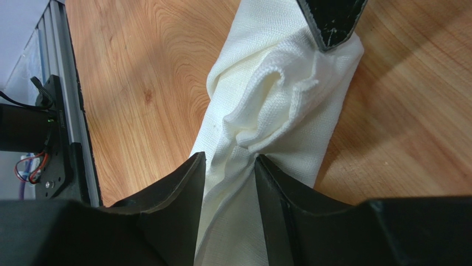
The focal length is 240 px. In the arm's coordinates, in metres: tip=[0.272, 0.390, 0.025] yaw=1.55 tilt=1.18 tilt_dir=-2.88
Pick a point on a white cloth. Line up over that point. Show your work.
White cloth: at (277, 83)
Going straight down, the gripper lands at: (232, 159)
Offset right in the image ≈ 0.041 m
Offset up in the image ≈ 0.034 m
Image right, in the arm's axes = (cos(yaw), sin(yaw)) = (cos(1.55), sin(1.55)) = (0.021, 1.000)
Image up, in the arm's axes = (-sin(yaw), cos(yaw)) = (-1.000, 0.021)
Move = offset right × image right + offset up × image up = 0.041 × (0.021, 1.000) + 0.034 × (-1.000, 0.021) = (-0.033, 0.042) m
New position = tip + move = (0.272, 0.390) + (-0.033, 0.042) = (0.239, 0.432) m
Distance to move = √((-0.033)² + 0.042²) = 0.053 m
Lined up before moving (within 0.02 m)? 0.053 ≥ 0.02, so no
